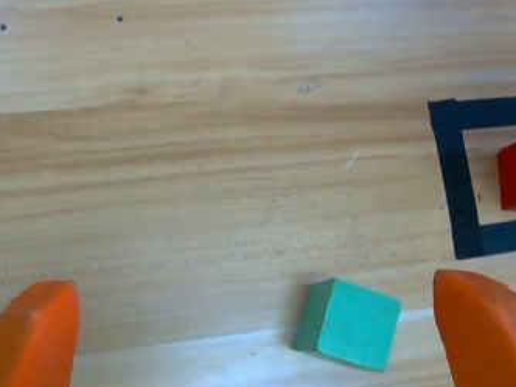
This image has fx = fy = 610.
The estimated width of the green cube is 0.042 m.
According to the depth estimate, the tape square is 0.387 m from the camera.
